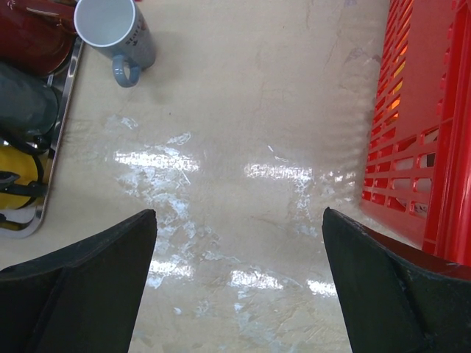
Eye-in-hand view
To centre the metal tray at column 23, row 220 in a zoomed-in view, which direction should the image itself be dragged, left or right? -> right
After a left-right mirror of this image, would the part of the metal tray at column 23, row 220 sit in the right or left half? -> right
